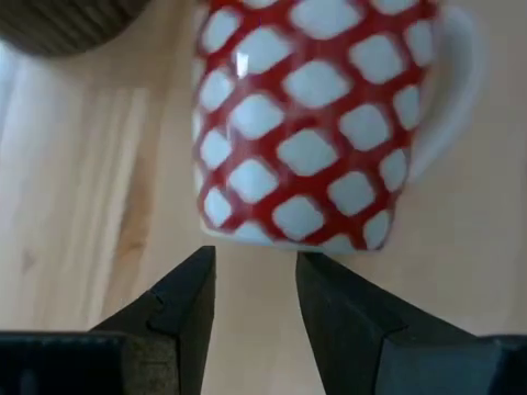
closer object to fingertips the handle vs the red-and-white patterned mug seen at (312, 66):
red-and-white patterned mug
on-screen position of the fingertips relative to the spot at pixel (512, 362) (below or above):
above
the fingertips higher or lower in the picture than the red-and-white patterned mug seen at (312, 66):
lower
